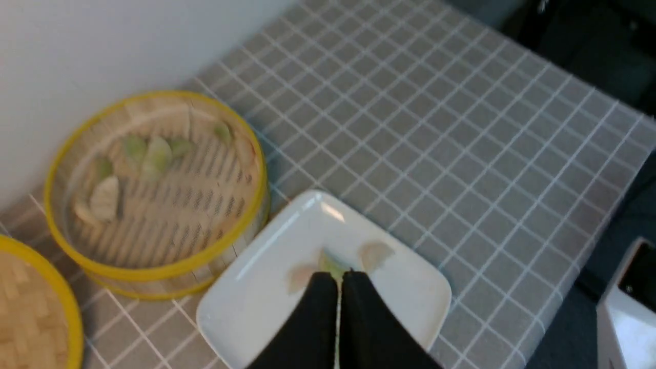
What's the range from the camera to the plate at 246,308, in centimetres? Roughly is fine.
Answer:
55 centimetres
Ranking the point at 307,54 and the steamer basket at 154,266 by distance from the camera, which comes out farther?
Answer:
the point at 307,54
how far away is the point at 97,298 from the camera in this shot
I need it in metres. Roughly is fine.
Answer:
0.56 metres
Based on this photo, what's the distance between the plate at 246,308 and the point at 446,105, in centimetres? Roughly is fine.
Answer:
43 centimetres
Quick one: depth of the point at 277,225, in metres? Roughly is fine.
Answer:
0.59 metres
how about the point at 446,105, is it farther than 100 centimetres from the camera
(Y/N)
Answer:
N
